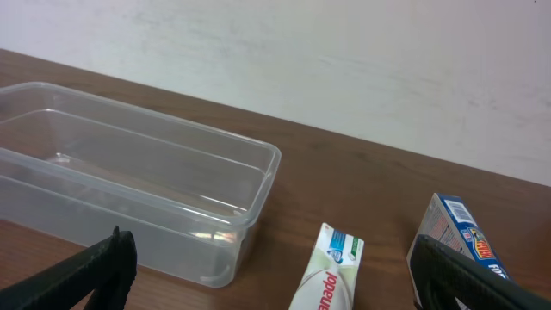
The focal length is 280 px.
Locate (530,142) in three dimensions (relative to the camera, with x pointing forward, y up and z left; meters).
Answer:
(0.559, 0.023, -0.521)

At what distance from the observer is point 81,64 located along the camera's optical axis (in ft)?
2.089

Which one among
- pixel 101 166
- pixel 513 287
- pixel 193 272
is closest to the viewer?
pixel 513 287

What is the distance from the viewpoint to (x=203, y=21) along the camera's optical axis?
0.552m

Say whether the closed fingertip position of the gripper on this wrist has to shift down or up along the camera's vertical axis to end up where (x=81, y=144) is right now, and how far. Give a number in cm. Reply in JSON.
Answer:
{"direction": "up", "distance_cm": 4.7}

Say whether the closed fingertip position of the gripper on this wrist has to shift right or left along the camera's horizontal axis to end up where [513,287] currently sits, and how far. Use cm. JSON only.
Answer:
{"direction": "right", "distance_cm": 5.4}

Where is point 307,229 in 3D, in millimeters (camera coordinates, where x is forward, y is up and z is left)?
(350, -95, -44)

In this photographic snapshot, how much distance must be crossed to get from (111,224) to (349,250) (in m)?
0.234

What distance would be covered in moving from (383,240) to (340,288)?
0.432ft

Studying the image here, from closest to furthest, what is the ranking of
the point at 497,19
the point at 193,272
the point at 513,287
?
the point at 513,287
the point at 193,272
the point at 497,19

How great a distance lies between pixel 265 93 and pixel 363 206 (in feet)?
1.051

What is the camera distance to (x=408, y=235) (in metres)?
0.374

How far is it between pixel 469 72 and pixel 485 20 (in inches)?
3.51

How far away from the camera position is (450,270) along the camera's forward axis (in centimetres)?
7.5

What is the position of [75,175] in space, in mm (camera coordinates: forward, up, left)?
(223, -17, 160)

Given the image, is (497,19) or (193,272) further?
(497,19)

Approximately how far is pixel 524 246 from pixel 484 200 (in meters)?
0.106

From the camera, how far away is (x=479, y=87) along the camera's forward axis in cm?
52.8

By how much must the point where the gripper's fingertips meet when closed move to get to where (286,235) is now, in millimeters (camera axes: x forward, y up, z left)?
(240, -63, -16)

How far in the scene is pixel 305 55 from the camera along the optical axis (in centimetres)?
55.4

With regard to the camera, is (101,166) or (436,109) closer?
(101,166)

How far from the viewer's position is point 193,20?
554 mm

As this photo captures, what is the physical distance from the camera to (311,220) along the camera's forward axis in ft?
1.193

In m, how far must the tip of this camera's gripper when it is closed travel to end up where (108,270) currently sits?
0.050

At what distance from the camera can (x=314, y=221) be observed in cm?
36.5

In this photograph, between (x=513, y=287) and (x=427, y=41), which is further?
(x=427, y=41)

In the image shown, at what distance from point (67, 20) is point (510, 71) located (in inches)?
35.09
